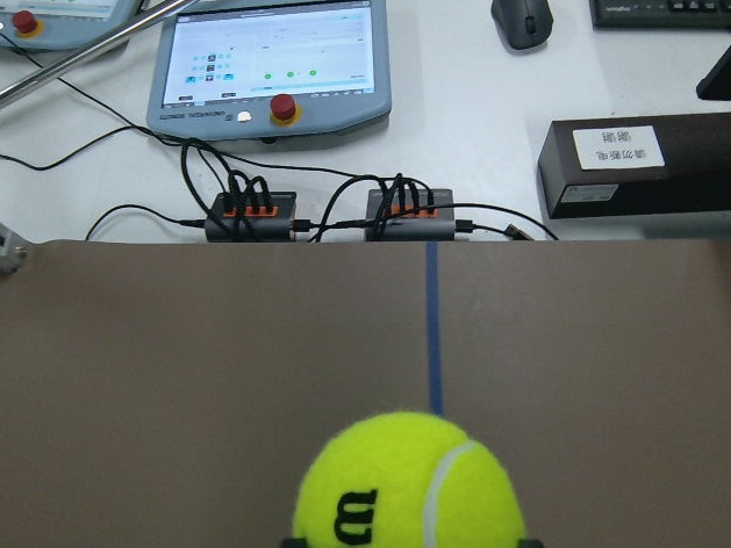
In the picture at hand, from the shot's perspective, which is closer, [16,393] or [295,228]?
[16,393]

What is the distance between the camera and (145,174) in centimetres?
65.2

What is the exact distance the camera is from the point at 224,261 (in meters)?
0.47

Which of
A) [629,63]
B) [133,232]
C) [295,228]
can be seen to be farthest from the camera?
[629,63]

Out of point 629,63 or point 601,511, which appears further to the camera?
point 629,63

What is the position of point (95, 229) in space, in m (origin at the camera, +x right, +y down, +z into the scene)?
(-0.314, -0.052, 0.624)

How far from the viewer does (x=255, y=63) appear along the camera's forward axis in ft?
2.20

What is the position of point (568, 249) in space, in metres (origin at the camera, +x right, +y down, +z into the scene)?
(0.172, -0.021, 0.454)

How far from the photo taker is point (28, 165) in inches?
26.32

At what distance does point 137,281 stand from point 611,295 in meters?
0.40

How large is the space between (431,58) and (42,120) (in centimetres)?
51.3

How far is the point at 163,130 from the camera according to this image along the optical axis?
646 mm

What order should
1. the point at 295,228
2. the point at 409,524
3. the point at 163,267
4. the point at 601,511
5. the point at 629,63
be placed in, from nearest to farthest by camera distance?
the point at 409,524 → the point at 601,511 → the point at 163,267 → the point at 295,228 → the point at 629,63

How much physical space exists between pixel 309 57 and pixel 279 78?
0.156ft

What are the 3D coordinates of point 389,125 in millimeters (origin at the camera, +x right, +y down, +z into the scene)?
(29, -179, 648)

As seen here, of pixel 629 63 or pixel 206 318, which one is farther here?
pixel 629 63

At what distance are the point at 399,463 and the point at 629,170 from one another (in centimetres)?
46.8

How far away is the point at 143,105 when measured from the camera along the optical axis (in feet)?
2.28

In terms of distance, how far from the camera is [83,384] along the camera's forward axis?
438mm

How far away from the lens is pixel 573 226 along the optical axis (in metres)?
0.57

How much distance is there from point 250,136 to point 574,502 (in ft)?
1.63

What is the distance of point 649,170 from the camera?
20.46 inches

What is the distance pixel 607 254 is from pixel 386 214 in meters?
0.21
